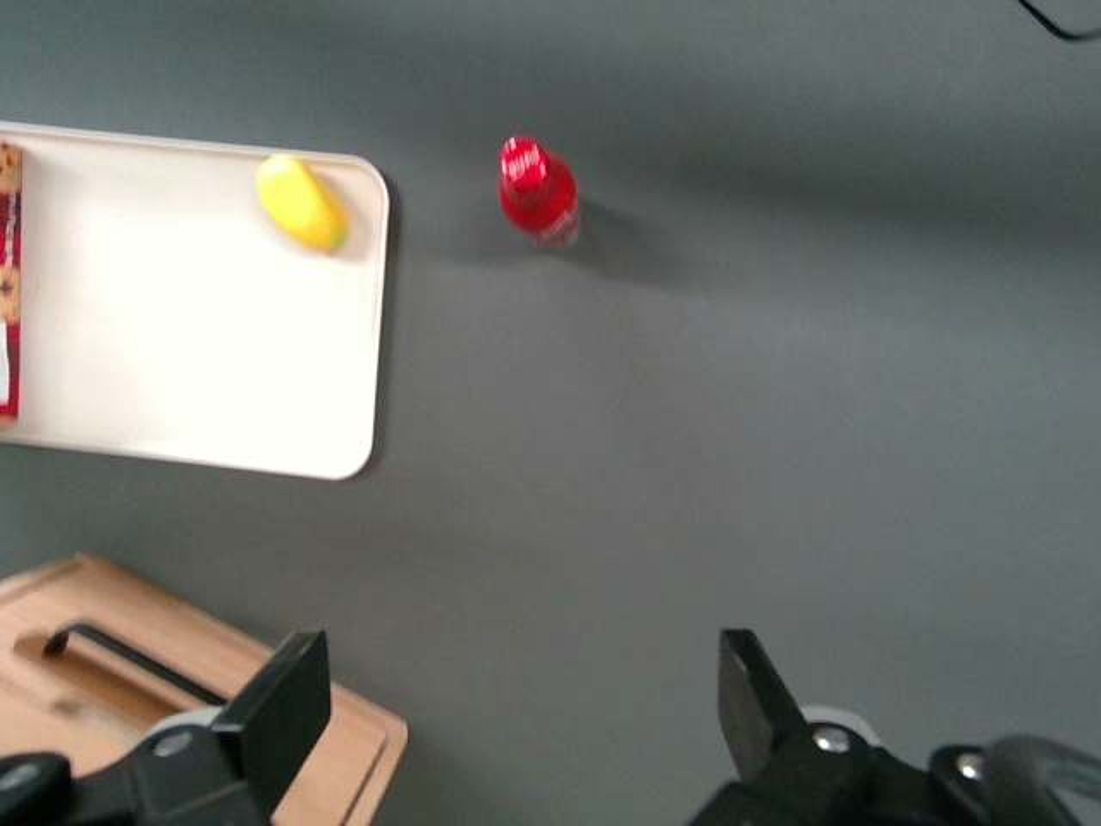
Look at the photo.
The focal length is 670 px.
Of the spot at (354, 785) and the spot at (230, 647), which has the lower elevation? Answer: The spot at (230, 647)
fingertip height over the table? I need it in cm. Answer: Around 41.4 cm
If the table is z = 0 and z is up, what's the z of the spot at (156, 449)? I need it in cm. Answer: Around 0.0 cm
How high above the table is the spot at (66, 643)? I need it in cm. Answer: Around 13.5 cm
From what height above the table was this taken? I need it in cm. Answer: Around 56.1 cm
